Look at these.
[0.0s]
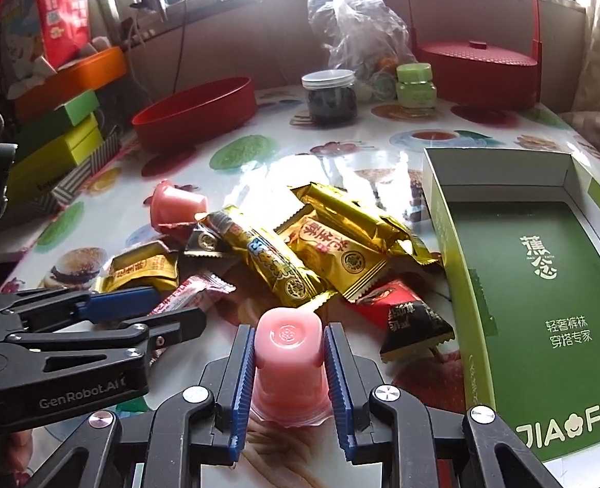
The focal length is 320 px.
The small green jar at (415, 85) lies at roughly 358 mm from the camera.
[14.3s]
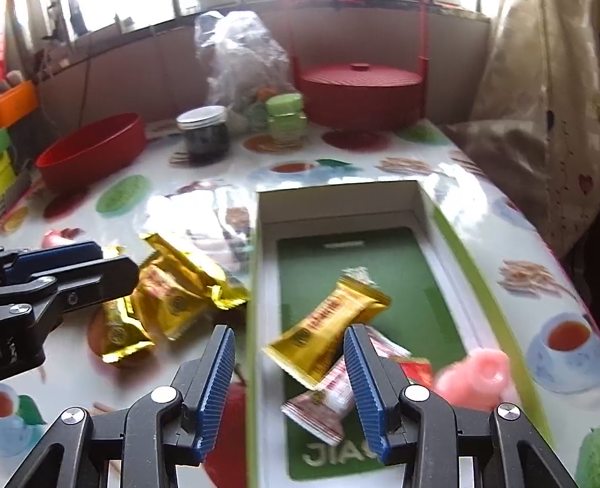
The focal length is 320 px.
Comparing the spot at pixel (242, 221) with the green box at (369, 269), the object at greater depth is the spot at pixel (242, 221).
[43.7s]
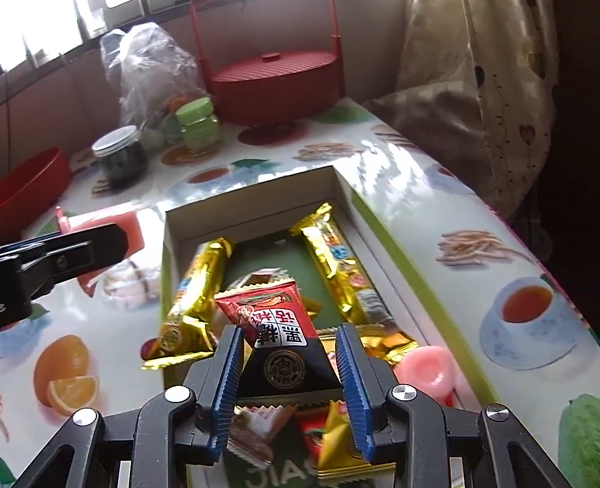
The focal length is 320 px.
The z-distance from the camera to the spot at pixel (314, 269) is 225 mm.
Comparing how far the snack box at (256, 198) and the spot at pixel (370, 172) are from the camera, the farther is the spot at pixel (370, 172).
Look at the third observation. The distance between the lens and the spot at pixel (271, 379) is 100 mm.
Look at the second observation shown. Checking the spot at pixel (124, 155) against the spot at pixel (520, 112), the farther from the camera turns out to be the spot at pixel (520, 112).
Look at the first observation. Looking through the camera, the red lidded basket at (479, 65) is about 341 mm away.
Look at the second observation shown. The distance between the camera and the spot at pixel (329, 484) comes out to 128 mm.
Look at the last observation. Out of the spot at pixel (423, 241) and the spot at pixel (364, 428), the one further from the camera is the spot at pixel (423, 241).
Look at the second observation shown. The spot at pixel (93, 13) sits 467 mm from the camera.
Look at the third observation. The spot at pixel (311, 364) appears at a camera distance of 102 mm.
